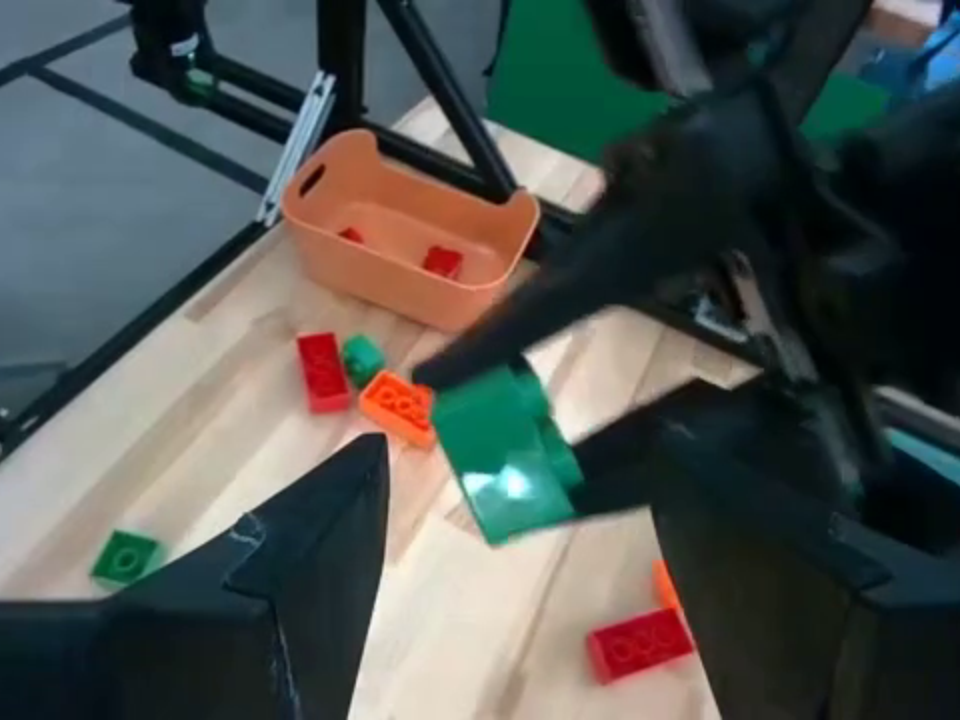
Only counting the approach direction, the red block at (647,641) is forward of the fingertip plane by 23.3 cm.
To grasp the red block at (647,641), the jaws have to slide right.
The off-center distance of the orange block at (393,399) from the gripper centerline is 7.3 cm left.
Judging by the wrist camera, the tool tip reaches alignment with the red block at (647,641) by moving down.
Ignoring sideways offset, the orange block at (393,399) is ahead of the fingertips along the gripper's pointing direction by 36.4 cm.
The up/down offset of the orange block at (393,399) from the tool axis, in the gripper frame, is 15.3 cm down.
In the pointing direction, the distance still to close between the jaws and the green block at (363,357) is 38.6 cm.
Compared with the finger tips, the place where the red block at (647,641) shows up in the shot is lower.
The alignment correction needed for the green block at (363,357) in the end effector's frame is 9.9 cm left and 12.7 cm down.
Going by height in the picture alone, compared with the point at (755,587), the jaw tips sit higher.
